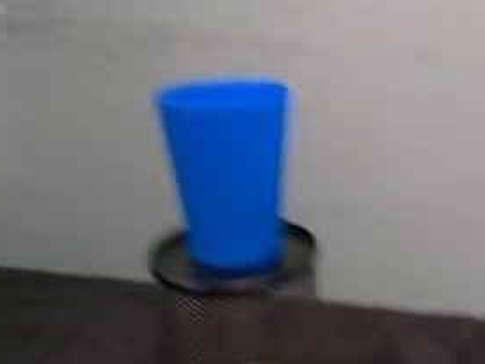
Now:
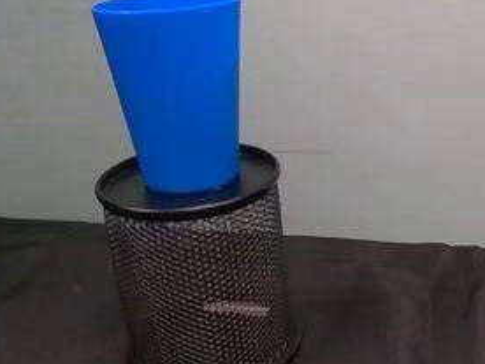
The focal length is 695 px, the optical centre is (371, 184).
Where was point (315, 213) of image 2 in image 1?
[338, 271]
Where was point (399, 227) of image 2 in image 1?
[420, 287]
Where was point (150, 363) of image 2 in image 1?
out of view
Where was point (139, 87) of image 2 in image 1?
[194, 172]
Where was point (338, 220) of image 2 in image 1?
[360, 278]
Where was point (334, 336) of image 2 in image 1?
out of view
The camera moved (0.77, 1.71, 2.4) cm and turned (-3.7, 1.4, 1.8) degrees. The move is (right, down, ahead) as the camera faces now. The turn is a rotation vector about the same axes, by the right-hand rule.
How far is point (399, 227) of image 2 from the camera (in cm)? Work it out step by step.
In image 1: (420, 287)
Lens distortion: small
Without the rotation = (420, 287) rotated by (3.7, -1.4, -1.8) degrees = (405, 240)
Parallax in y = 240 − 227 = 13 px
Pixels from centre = 240 − 184 = 56 px
Depth = (focal length × move down − pixels from centre × move ahead) / parallax = (695 × 1.71 − 56 × 2.4) / 13 = (1188.45 − 134.4) / 13 = 1054.05 / 13 = 81.1 cm
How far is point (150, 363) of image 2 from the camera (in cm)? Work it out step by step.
In image 1: out of view, so can't triangulate
Depth ≈ 32.3 cm
